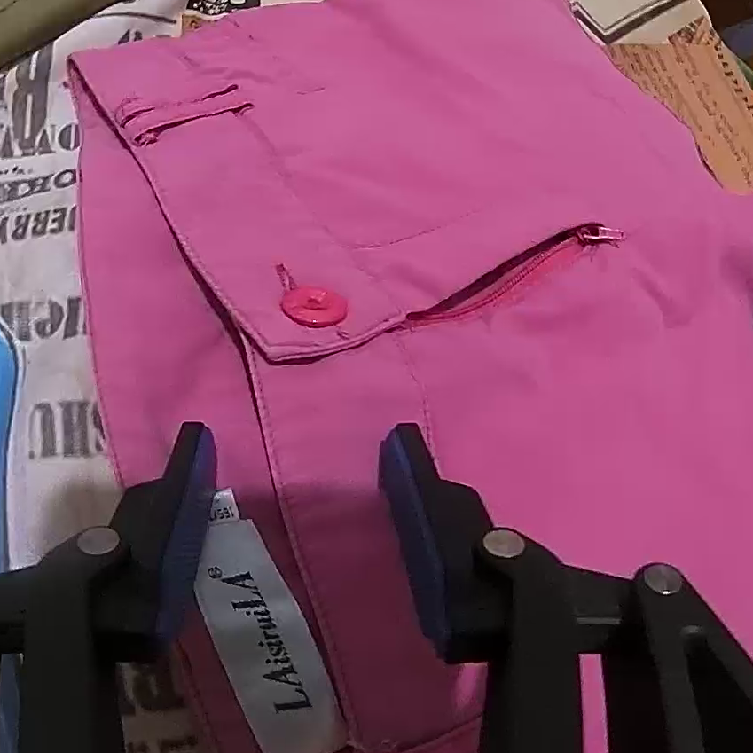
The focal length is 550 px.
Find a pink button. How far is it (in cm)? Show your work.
Position in the image: (309, 305)
Edges: (280, 303), (347, 311)
Size in the image = sqrt((347 - 280)^2 + (311 - 303)^2) = 67 px
Physical size: about 1.8 cm
Distance = focal length * physical size / size in the image = 550 * 1.8 / 67 = 14.8 cm
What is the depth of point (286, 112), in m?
0.196
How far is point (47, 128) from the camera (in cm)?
19.8
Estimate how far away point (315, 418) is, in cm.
12.8
